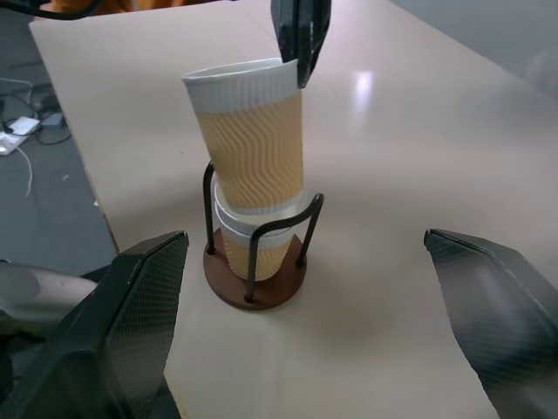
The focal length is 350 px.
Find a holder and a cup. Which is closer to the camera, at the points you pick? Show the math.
Holder: at (270, 292), depth ≈ 31.5 cm
Cup: at (247, 104), depth ≈ 18.7 cm
Compare the depths: 18.7 < 31.5
Answer: cup
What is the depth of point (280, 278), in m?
0.324
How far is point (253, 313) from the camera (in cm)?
30.8
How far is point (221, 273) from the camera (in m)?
0.324
